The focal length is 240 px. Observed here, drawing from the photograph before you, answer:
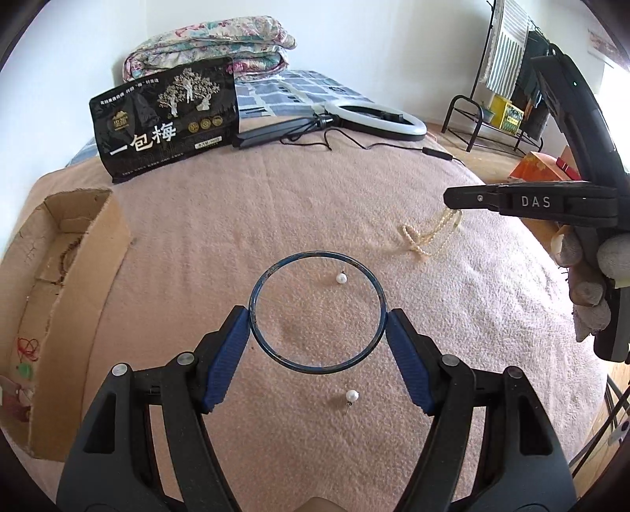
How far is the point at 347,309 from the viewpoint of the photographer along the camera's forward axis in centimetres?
19.0

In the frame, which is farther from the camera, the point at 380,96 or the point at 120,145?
the point at 380,96

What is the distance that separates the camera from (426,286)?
212 mm

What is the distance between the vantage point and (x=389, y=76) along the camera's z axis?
1.402 m

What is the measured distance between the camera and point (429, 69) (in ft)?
4.551

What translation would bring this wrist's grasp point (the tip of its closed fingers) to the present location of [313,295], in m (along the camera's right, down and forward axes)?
(-0.002, 0.004, 0.066)

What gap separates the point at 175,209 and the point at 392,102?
188.1cm

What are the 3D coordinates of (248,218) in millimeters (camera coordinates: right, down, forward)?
(-72, -31, 250)

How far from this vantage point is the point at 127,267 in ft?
0.619

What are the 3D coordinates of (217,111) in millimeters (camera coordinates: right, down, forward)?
(-155, -214, 316)

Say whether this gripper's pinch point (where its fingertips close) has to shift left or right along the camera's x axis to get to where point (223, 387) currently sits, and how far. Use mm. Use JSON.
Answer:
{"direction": "left", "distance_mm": 34}

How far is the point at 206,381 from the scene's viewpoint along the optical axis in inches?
2.53

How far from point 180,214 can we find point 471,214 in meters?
0.389

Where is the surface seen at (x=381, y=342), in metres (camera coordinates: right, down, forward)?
(0.051, 0.073, 0.173)

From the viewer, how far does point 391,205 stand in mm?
289

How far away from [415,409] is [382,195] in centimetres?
24.8

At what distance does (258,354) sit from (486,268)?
0.262m

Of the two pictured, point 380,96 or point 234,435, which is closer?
point 234,435

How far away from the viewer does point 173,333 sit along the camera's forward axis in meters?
0.157

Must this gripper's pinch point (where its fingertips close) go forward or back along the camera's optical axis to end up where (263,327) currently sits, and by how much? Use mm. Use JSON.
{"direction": "forward", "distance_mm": 42}

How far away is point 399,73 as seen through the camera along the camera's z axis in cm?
139.5

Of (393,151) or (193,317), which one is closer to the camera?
(193,317)

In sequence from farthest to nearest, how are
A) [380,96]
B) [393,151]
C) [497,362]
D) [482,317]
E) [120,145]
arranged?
[380,96] → [393,151] → [120,145] → [482,317] → [497,362]

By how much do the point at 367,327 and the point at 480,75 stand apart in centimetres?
202.3

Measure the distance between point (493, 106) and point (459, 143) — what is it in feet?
1.812

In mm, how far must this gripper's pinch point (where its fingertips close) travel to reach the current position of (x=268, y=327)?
61

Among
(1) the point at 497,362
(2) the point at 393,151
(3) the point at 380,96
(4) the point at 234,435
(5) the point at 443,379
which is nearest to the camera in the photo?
(5) the point at 443,379
